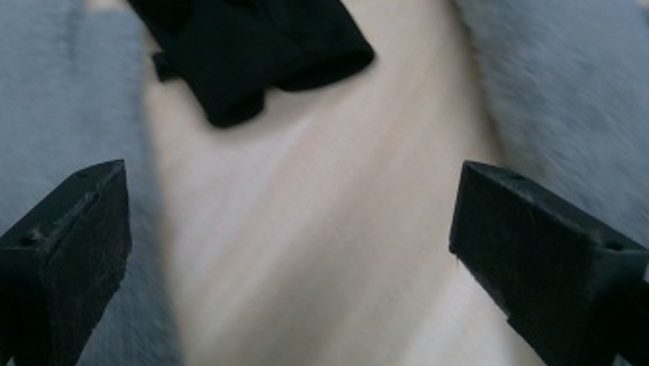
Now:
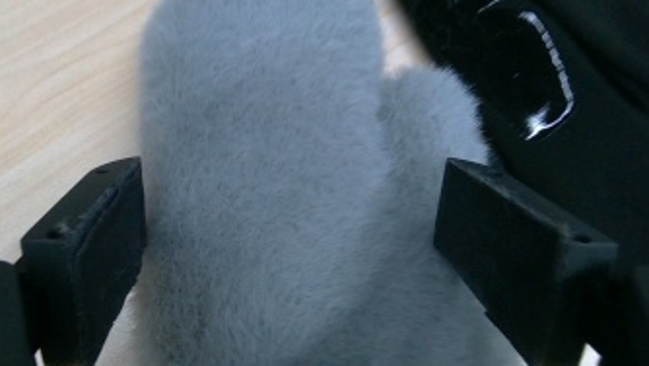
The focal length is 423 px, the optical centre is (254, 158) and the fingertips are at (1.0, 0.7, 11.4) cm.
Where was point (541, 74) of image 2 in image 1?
[182, 0]
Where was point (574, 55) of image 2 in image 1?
out of view
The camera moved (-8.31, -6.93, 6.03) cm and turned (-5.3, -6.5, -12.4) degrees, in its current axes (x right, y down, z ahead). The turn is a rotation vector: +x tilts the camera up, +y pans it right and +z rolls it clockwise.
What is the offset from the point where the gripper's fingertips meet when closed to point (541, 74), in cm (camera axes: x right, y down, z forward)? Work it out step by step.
Same point in image 1: (182, 0)
Lens distortion: small
Without the rotation = (182, 0) rotated by (5.3, 6.5, 12.4) degrees = (269, -52)
Parallax in x = 269 − 541 = -272 px
Pixels from centre = 269 − 254 = 15 px
Depth = (focal length × move right − pixels from centre × move ahead) ÷ parallax = (423 × (-8.31) − 15 × 6.03) ÷ (-272) = (-3515.13 − 90.45) ÷ (-272) = -3605.58 ÷ (-272) = 13.3 cm
Right of the camera = (x − centre x) × depth ÷ focal length = (541 − 254) × 13.3 ÷ 423 = 9.0 cm
Down from the camera = (y − centre y) × depth ÷ focal length = (74 − 158) × 13.3 ÷ 423 = -2.6 cm
From the fingertips = (right, down, depth) − fingertips = (9.0, -2.6, 13.3) − (1.0, 0.7, 11.4) = (8.0, -3.3, 1.9) cm
Between the fingers? no
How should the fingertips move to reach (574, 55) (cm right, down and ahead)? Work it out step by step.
Same point in image 1: out of view, so can't triangulate
Depth by eye ≈ 13.1 cm
Right of the camera = (x − centre x) × depth ÷ focal length = (574 − 254) × 13.1 ÷ 423 = 9.9 cm
Down from the camera = (y − centre y) × depth ÷ focal length = (55 − 158) × 13.1 ÷ 423 = -3.2 cm
From the fingertips = (right, down, depth) − fingertips = (9.9, -3.2, 13.1) − (1.0, 0.7, 11.4) = (8.9, -3.9, 1.7) cm
Between the fingers? no
